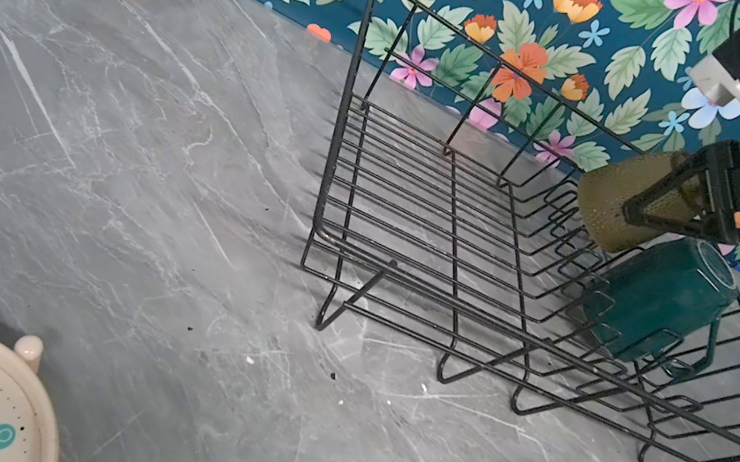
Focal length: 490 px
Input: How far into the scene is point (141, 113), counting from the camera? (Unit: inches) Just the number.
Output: 15.6
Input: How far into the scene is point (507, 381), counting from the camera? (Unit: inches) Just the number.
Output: 17.1
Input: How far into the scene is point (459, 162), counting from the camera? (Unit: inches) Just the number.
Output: 23.2
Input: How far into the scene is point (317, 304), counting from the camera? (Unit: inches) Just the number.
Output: 15.0
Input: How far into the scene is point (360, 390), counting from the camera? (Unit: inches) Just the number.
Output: 14.1
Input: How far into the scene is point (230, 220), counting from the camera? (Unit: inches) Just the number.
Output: 15.1
